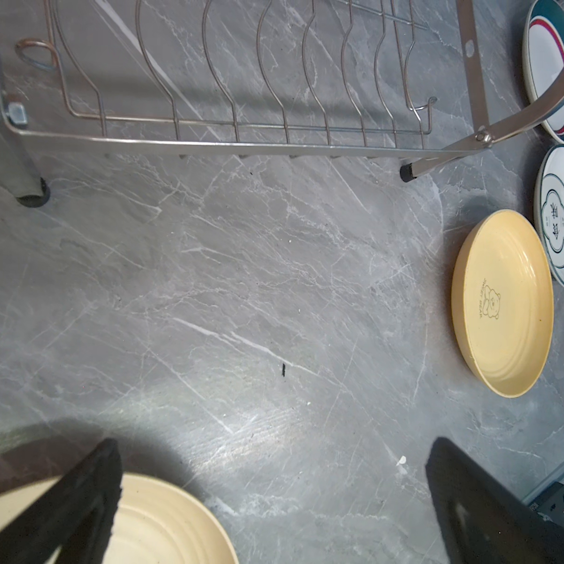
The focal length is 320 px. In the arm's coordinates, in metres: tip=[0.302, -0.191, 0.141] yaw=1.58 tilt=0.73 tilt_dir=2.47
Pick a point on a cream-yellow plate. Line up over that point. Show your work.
Cream-yellow plate: pixel (168, 529)
Spot straight below the gripper: (176, 375)
Offset right in the image: about -0.002 m
Offset up in the image: about -0.090 m
Image right, in the arm's axes = (cos(yaw), sin(yaw)) = (cos(1.58), sin(1.58)) = (-0.009, 1.000)
Image up, in the arm's axes = (-sin(yaw), cos(yaw)) = (-1.000, -0.009)
Move = offset right * image right + offset up * image up = -0.002 * (-0.009, 1.000) + (-0.090) * (-1.000, -0.009) = (0.090, -0.001) m
Goal = tip + move = (0.302, -0.191) + (0.090, -0.001) = (0.392, -0.192) m
Distance to move = sqrt(0.090^2 + (-0.001)^2) = 0.090 m
Lined up before moving (within 0.02 m)? 0.090 >= 0.02, so no
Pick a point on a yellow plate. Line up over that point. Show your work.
Yellow plate: pixel (503, 300)
Spot straight below the gripper: (176, 375)
Offset right in the image: about 0.404 m
Offset up in the image: about 0.046 m
Image right, in the arm's axes = (cos(yaw), sin(yaw)) = (cos(1.58), sin(1.58)) = (-0.009, 1.000)
Image up, in the arm's axes = (-sin(yaw), cos(yaw)) = (-1.000, -0.009)
Move = offset right * image right + offset up * image up = 0.404 * (-0.009, 1.000) + 0.046 * (-1.000, -0.009) = (-0.050, 0.404) m
Goal = tip + move = (0.302, -0.191) + (-0.050, 0.404) = (0.252, 0.213) m
Distance to move = sqrt((-0.050)^2 + 0.404^2) = 0.407 m
Lined up before moving (within 0.02 m)? 0.407 >= 0.02, so no
